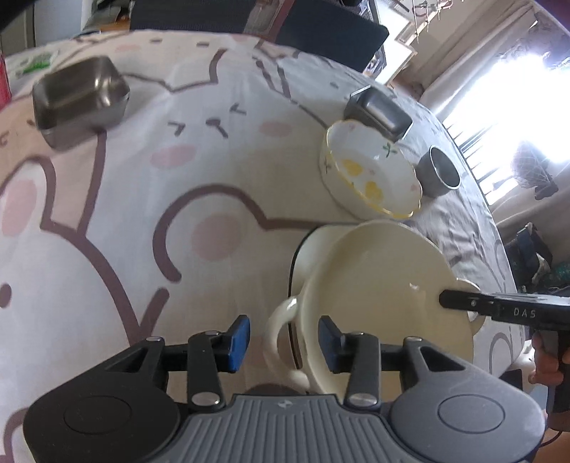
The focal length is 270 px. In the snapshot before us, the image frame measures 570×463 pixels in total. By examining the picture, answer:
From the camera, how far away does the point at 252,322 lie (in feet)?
0.705

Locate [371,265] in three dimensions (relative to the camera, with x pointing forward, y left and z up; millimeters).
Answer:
(212, -72, -4)

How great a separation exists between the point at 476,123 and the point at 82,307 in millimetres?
3249

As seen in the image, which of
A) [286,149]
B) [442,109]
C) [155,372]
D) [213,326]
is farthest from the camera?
[442,109]

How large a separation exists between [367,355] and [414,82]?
3.477 m

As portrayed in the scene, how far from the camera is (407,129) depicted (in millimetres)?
392

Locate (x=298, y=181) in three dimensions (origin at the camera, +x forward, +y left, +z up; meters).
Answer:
(0.294, -0.016, 0.090)

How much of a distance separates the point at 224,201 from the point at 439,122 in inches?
30.00

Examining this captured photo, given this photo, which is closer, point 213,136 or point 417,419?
point 417,419

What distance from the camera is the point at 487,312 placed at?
190 mm

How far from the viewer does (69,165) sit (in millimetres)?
190

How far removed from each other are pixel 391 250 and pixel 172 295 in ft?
0.603

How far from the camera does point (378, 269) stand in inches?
8.44

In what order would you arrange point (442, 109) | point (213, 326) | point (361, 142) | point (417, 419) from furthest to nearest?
1. point (442, 109)
2. point (361, 142)
3. point (213, 326)
4. point (417, 419)

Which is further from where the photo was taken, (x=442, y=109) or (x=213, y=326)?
(x=442, y=109)

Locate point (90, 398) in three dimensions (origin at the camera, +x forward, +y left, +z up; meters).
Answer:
(0.050, 0.052, -0.037)

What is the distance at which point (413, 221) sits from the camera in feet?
1.173

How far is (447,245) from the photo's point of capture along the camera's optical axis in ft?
1.240

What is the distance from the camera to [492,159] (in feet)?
6.289

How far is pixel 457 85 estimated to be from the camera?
183.2 cm

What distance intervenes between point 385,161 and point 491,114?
9.237 ft

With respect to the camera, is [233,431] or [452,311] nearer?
[233,431]
